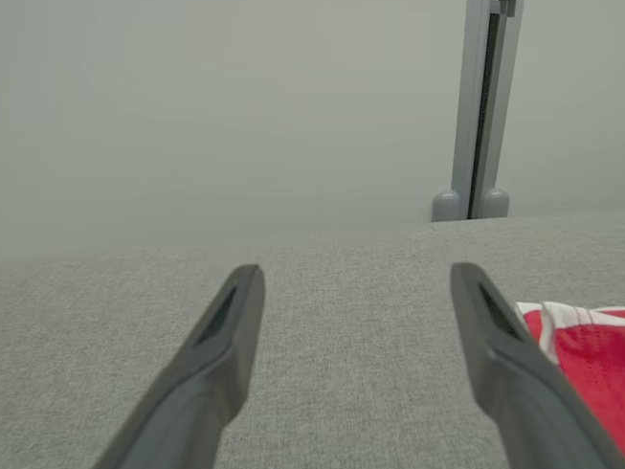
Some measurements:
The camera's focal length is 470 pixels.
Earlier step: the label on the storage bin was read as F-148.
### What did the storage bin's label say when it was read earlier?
The storage bin's label said F-148.

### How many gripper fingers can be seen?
There are two gripper fingers.

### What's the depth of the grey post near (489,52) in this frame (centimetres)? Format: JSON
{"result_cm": 59.1}

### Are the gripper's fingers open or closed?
Open

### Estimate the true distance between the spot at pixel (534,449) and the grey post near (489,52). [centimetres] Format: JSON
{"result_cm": 62.3}

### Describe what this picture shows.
A gripper's two dark fingers reach over a grey textured surface, with a red and white cloth at the right and a metal upright in front of a plain pale wall behind.

